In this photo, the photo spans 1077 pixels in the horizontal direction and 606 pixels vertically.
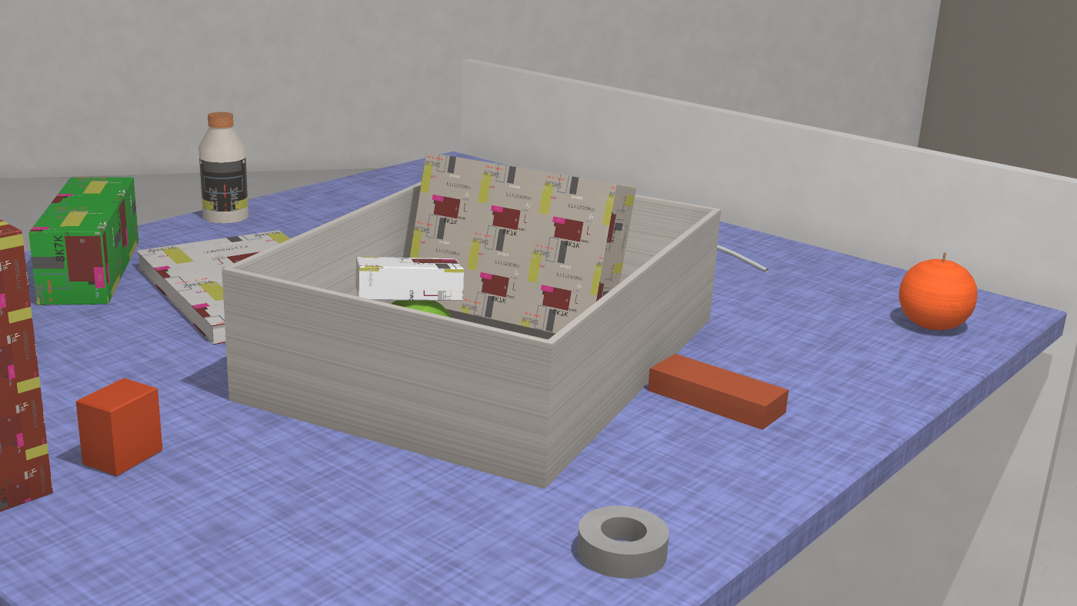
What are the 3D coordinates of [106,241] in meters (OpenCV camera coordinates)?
(-0.436, -0.062, 1.220)

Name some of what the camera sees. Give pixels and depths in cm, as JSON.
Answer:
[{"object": "block", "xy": [718, 391], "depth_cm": 104.3}]

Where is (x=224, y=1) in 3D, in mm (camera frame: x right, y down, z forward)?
(-1016, -977, 3909)

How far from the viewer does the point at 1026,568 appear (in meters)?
1.46

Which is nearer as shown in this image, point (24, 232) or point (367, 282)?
point (367, 282)

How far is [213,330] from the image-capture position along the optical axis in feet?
3.74

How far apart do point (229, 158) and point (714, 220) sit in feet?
2.02

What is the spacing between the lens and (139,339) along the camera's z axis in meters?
1.15

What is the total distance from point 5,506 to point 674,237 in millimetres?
677

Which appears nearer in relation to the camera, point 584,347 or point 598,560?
point 598,560

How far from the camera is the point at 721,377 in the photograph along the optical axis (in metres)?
1.07

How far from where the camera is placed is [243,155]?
1479 millimetres

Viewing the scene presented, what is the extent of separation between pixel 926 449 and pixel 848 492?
0.61m

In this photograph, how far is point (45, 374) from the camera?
3.509ft

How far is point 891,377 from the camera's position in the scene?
44.81 inches

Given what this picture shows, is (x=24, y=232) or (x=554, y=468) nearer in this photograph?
(x=554, y=468)

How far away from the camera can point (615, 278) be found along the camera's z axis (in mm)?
1173

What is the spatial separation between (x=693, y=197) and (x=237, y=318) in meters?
0.80
